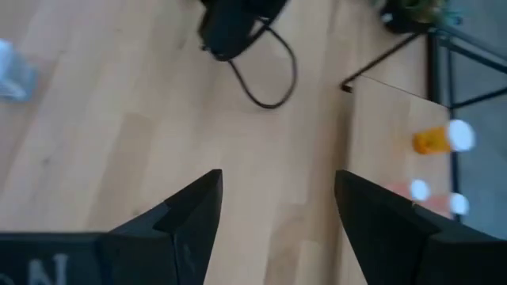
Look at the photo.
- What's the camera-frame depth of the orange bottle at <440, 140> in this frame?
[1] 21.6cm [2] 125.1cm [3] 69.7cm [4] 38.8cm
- [4] 38.8cm
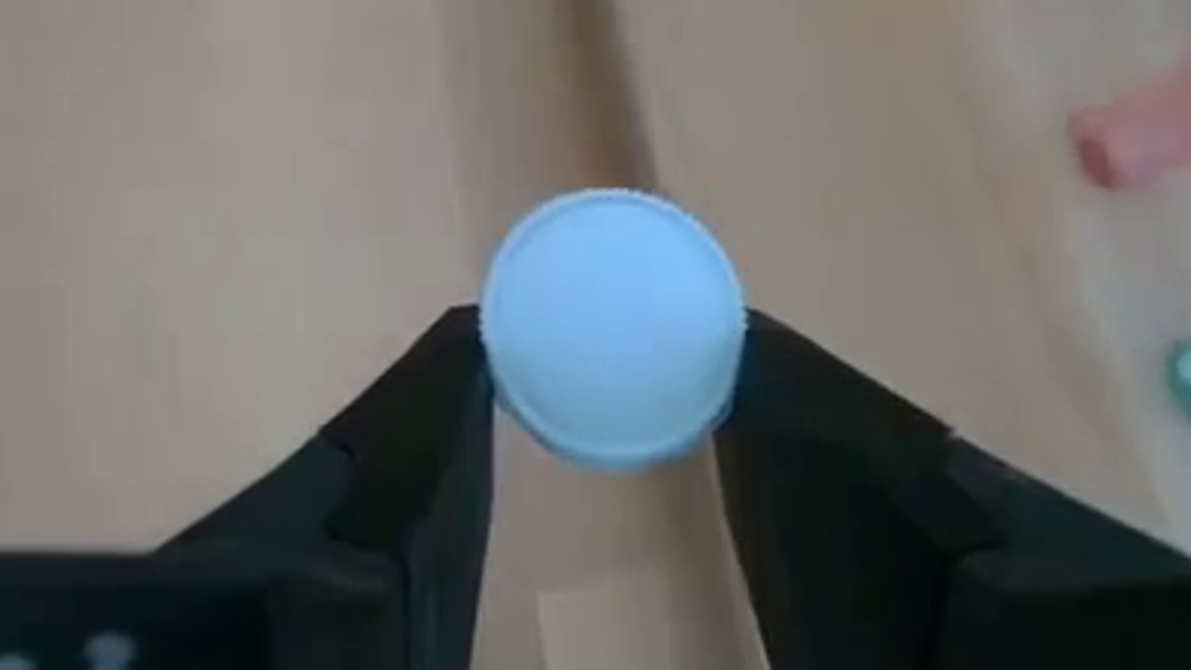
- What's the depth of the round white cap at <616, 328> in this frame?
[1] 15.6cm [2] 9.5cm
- [2] 9.5cm
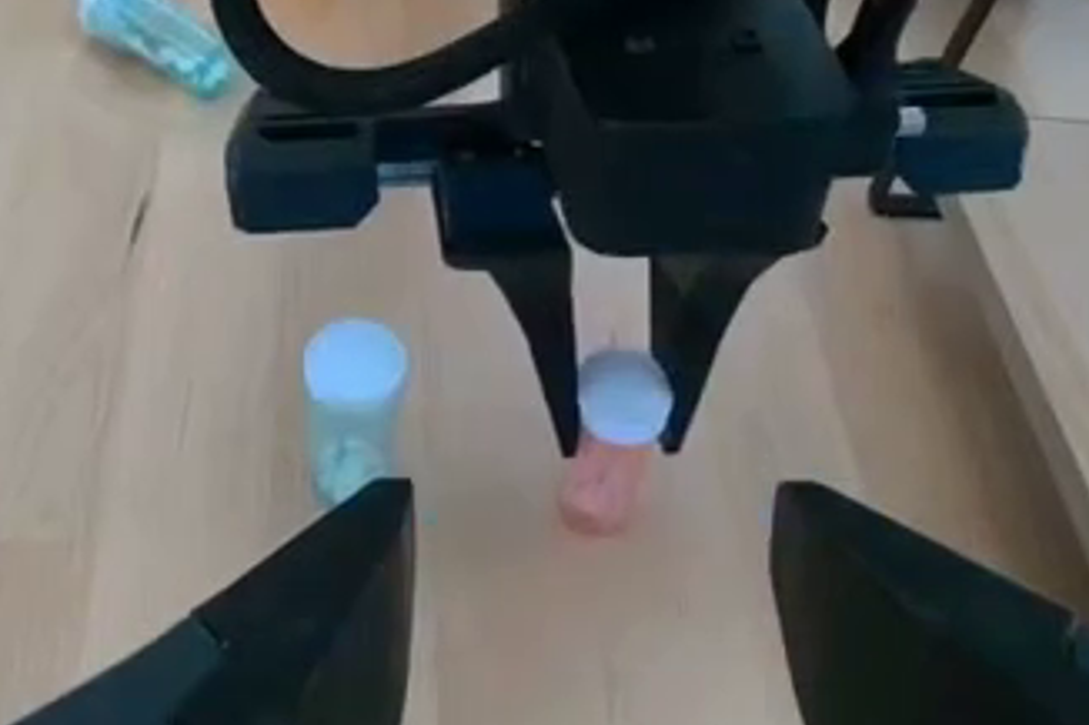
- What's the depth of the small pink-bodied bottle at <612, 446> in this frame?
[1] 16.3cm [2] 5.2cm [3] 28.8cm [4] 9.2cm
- [3] 28.8cm
